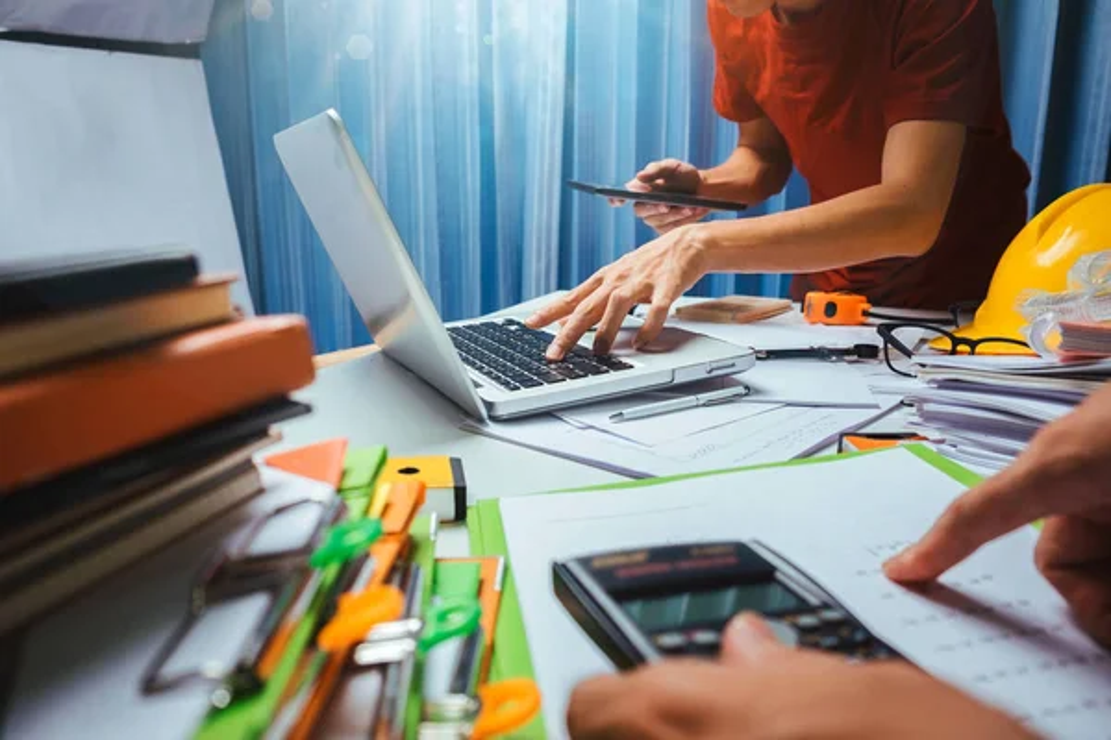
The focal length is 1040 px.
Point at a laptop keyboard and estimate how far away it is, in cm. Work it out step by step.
Location: (524, 356)
Edge pixels: (452, 341), (630, 369)
Apparent size = √((630 - 452)² + (369 - 341)²) = 180 px
Actual size ≈ 13.7 cm
Depth = focal length × actual size / apparent size = 1040 × 13.7 / 180 = 79.2 cm
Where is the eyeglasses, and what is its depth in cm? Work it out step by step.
Location: (243, 602)
Edge pixels: (158, 692), (319, 498)
Apparent size = √((319 - 158)² + (692 - 498)²) = 252 px
Actual size ≈ 9.1 cm
Depth = focal length × actual size / apparent size = 1040 × 9.1 / 252 = 37.6 cm
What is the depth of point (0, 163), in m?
1.070
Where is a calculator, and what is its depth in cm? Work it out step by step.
Location: (700, 602)
Edge pixels: (556, 591), (897, 653)
Apparent size = √((897 - 556)² + (653 - 591)²) = 347 px
Actual size ≈ 13.9 cm
Depth = focal length × actual size / apparent size = 1040 × 13.9 / 347 = 41.7 cm
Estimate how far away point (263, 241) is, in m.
1.371
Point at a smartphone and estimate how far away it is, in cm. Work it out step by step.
Location: (658, 197)
Edge pixels: (567, 184), (745, 208)
Apparent size = √((745 - 567)² + (208 - 184)²) = 180 px
Actual size ≈ 17.0 cm
Depth = focal length × actual size / apparent size = 1040 × 17.0 / 180 = 98.2 cm
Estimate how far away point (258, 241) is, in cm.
137.8
